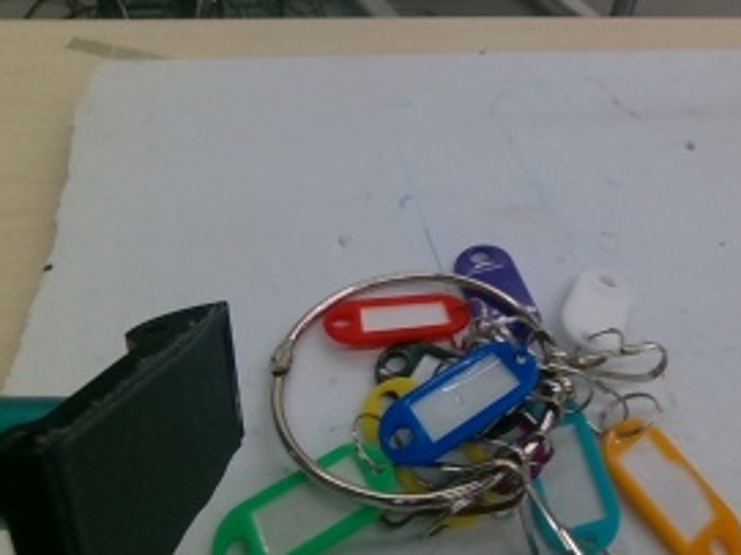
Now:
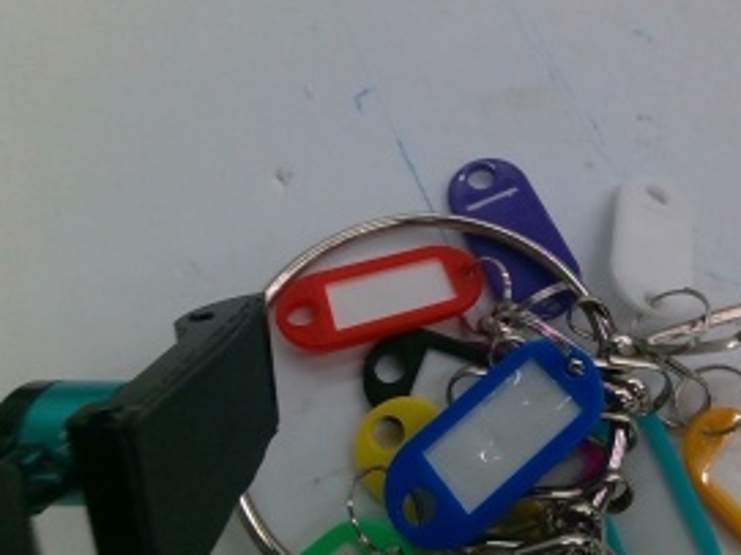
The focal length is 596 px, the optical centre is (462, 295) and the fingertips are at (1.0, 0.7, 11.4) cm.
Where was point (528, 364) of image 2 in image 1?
[490, 356]
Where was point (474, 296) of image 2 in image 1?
[462, 325]
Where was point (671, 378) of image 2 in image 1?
[597, 391]
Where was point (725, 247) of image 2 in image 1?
[656, 323]
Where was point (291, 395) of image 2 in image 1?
[324, 373]
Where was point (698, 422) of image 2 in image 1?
[617, 427]
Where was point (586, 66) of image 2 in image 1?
[567, 198]
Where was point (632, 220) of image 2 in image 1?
[584, 292]
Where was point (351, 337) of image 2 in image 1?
[373, 339]
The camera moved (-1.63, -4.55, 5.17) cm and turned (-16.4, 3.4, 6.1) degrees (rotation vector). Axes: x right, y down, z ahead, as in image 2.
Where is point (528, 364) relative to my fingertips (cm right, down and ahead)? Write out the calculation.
Match in image 1: (490, 356)
Lens distortion: small
Corrected for the turn = (490, 356) rotated by (16.4, -3.4, -6.1) degrees = (452, 183)
Disparity in y = 183 - 364 = -181 px
Pixels from centre = 183 - 295 = -112 px
Depth = (focal length · move down - pixels from centre · move ahead) / disparity = (596 · (-4.55) - (-112) · 5.17) / (-181) = (-2711.8 - (-579.04)) / (-181) = -2132.76 / (-181) = 11.8 cm
Right of the camera = (x - centre x) · depth / focal length = (528 - 462) · 11.8 / 596 = 1.3 cm
Down from the camera = (y - centre y) · depth / focal length = (364 - 295) · 11.8 / 596 = 1.4 cm
From the fingertips = (right, down, depth) - fingertips = (1.3, 1.4, 11.8) - (1.0, 0.7, 11.4) = (0.3, 0.7, 0.4) cm
If I closed now, would that point be between the fingertips? yes
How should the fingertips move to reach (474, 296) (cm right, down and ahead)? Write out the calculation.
Match in image 1: (462, 325)
Lens distortion: small
Corrected for the turn = (462, 325) rotated by (16.4, -3.4, -6.1) degrees = (420, 154)
Disparity in y = 154 - 296 = -142 px
Pixels from centre = 154 - 295 = -141 px
Depth = (focal length · move down - pixels from centre · move ahead) / disparity = (596 · (-4.55) - (-141) · 5.17) / (-142) = (-2711.8 - (-728.97)) / (-142) = -1982.83 / (-142) = 14.0 cm
Right of the camera = (x - centre x) · depth / focal length = (474 - 462) · 14.0 / 596 = 0.3 cm
Down from the camera = (y - centre y) · depth / focal length = (296 - 295) · 14.0 / 596 = 0.0 cm
From the fingertips = (right, down, depth) - fingertips = (0.3, 0.0, 14.0) - (1.0, 0.7, 11.4) = (-0.7, -0.7, 2.6) cm
If I closed now, would that point be between the fingertips? no
